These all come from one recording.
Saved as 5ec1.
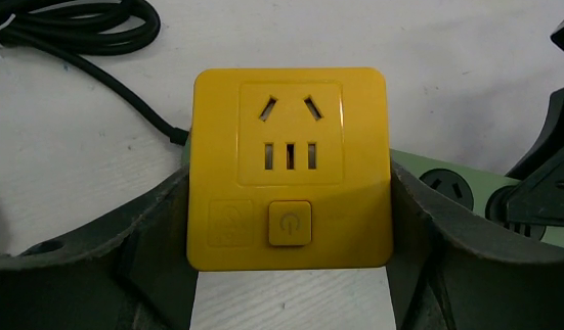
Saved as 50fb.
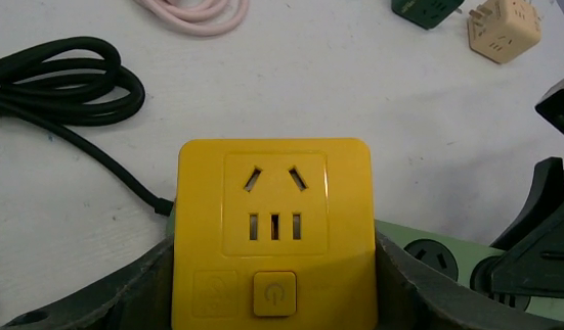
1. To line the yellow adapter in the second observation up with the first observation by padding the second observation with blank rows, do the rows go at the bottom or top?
bottom
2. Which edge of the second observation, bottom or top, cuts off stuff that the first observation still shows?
bottom
